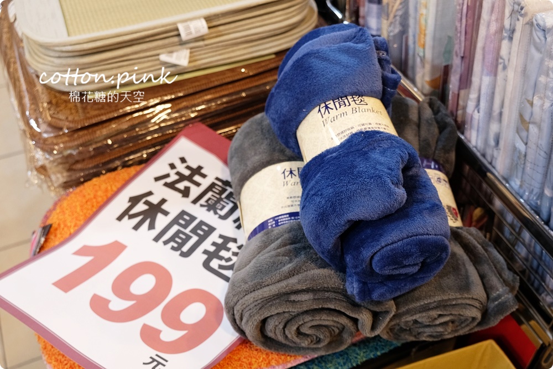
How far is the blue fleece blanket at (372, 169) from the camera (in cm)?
65.2
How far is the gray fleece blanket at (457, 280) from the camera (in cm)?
76.9
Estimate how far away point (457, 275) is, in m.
0.694
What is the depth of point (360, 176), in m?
0.580
